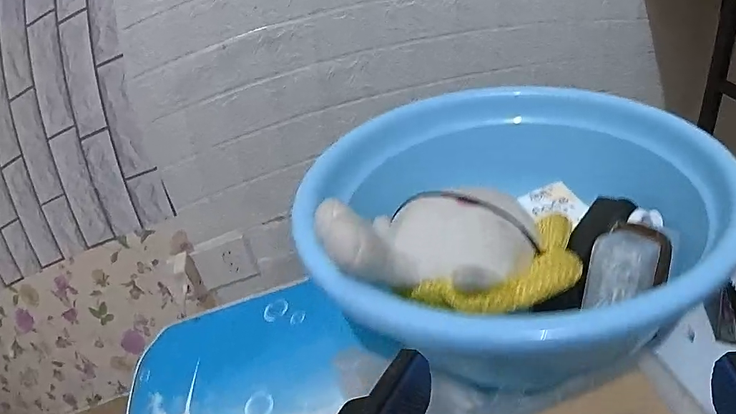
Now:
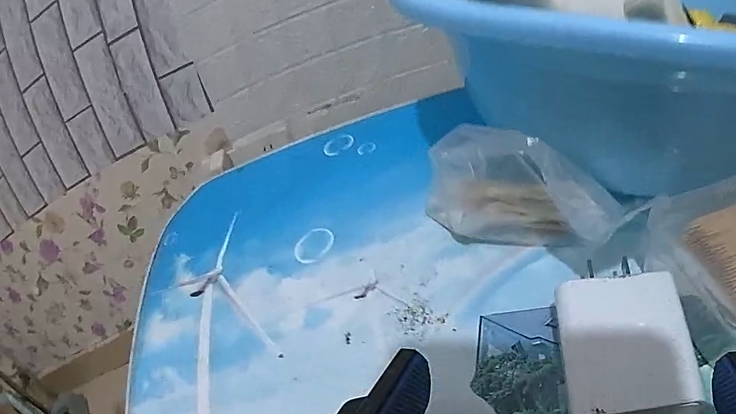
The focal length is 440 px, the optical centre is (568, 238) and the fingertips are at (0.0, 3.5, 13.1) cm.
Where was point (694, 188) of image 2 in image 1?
[538, 390]
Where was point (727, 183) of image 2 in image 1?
[566, 385]
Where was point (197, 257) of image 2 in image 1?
[169, 399]
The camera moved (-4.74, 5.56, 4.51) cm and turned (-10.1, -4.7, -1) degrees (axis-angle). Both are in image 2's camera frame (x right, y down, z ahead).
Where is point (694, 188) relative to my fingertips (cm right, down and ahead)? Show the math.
Same point in image 1: (538, 390)
Lens distortion: small
With the camera's turn undone = (538, 390) rotated by (10.1, 4.7, 1) degrees = (573, 307)
Disparity in x = 573 - 694 = -121 px
Pixels from centre = 573 - 568 = 5 px
Depth = (focal length · move right - pixels from centre · move ahead) / disparity = (440 · (-4.74) - 5 · 4.51) / (-121) = (-2085.6 - 22.55) / (-121) = -2108.15 / (-121) = 17.4 cm
Right of the camera = (x - centre x) · depth / focal length = (694 - 568) · 17.4 / 440 = 5.0 cm
Down from the camera = (y - centre y) · depth / focal length = (188 - 238) · 17.4 / 440 = -2.0 cm
From the fingertips = (right, down, depth) - fingertips = (5.0, -2.0, 17.4) - (0.0, 3.5, 13.1) = (5.0, -5.5, 4.3) cm
Between the fingers? no
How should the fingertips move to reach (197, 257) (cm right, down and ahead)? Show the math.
Same point in image 1: (169, 399)
Lens distortion: too large to triangulate
Depth ≈ 17.2 cm
Right of the camera ≈ -19.8 cm
Down from the camera ≈ 1.0 cm
From the fingertips = (right, down, depth) - fingertips = (-19.8, 1.0, 17.2) - (0.0, 3.5, 13.1) = (-19.8, -2.5, 4.1) cm
Between the fingers? no
